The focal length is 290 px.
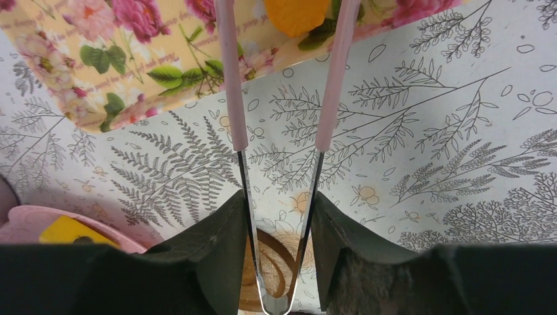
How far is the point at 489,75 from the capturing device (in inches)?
5.71

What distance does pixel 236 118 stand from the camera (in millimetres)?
126

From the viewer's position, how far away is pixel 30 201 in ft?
0.982

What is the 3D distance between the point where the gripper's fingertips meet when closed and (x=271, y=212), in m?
0.081

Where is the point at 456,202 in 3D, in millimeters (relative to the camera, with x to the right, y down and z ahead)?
(114, 27, 184)

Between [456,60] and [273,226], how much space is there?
0.168 meters

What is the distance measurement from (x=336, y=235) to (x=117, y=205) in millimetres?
252

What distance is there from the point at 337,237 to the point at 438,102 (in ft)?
0.380

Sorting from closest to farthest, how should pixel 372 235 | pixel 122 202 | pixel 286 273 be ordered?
pixel 372 235, pixel 286 273, pixel 122 202

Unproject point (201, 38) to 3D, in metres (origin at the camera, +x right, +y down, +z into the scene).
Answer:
(-0.047, -0.072, 0.167)

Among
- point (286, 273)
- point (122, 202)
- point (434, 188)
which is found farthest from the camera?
point (122, 202)

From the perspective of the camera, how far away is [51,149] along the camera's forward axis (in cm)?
25.2

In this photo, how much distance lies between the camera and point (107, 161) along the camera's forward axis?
24.2 centimetres

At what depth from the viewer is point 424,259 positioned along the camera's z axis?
37mm

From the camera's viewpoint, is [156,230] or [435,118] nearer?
[435,118]

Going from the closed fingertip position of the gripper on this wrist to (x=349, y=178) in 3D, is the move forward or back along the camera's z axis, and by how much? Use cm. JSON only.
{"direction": "forward", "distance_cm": 4.5}

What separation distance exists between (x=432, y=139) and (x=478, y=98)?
31mm

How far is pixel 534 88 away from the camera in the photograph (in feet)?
0.469

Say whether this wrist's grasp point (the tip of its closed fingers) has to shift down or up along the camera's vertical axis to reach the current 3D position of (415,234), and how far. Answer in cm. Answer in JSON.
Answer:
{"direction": "down", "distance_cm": 3.5}

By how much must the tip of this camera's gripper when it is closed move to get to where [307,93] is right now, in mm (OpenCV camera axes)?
(16, -59, 23)

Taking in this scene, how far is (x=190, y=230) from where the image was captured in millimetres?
92

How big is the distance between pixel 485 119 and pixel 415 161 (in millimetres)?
43

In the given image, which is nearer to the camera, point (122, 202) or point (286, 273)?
point (286, 273)

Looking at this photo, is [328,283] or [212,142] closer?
[328,283]

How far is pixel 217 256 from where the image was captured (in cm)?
7.5

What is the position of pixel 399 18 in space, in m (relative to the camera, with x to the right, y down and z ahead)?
(0.054, -0.065, 0.129)

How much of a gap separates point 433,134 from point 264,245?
5.87 inches
